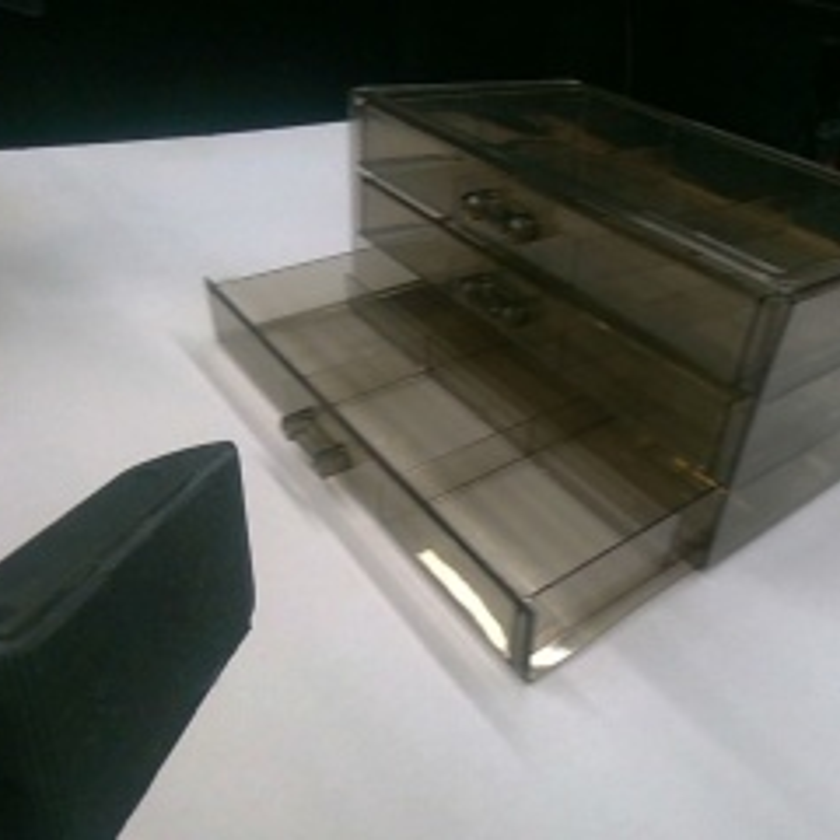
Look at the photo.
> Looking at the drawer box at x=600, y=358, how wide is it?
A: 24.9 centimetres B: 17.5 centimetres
A
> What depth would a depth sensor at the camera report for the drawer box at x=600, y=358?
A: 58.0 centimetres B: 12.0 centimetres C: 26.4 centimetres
C
